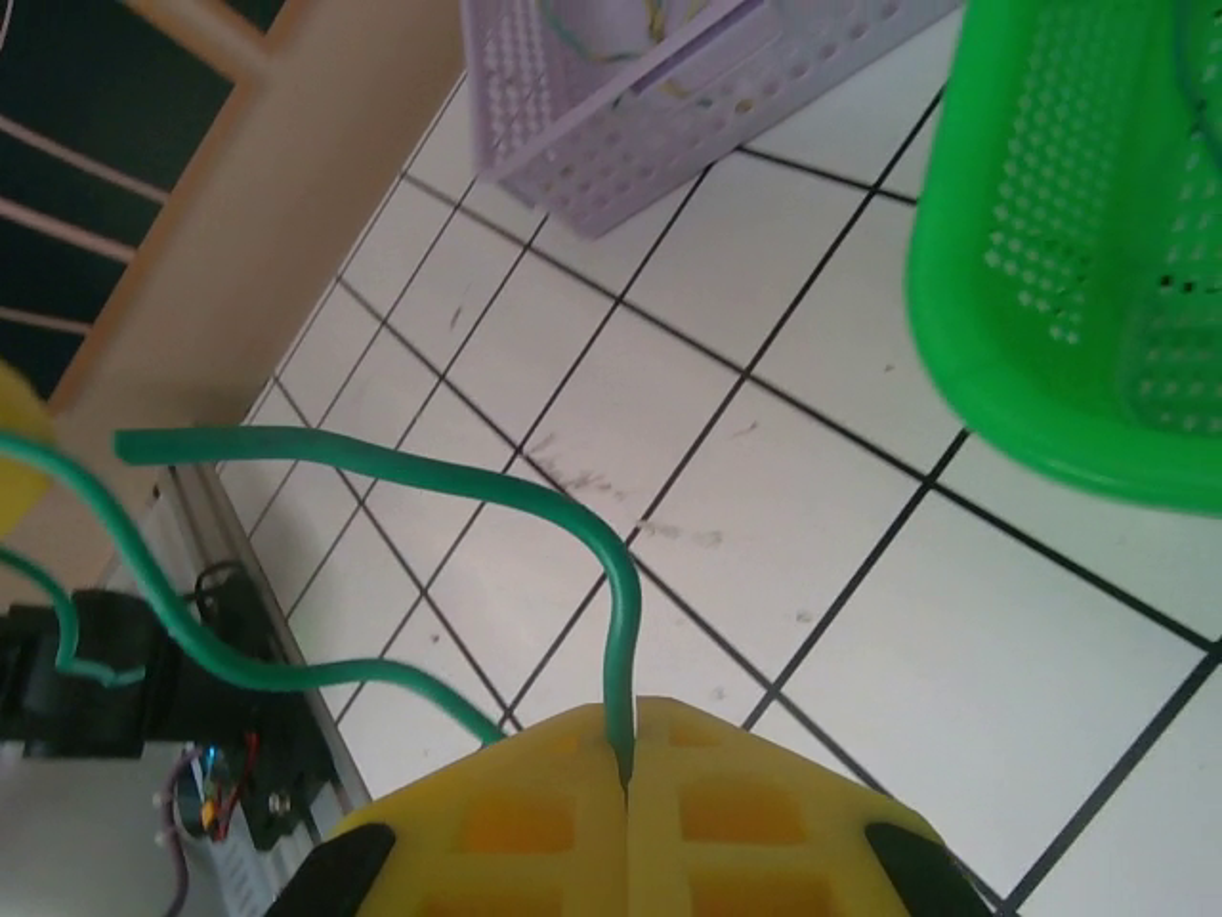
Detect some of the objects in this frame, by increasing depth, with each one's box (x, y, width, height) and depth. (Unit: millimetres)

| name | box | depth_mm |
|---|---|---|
| green plastic basket | [907, 0, 315, 514] | 242 |
| lavender plastic basket | [462, 0, 498, 237] | 370 |

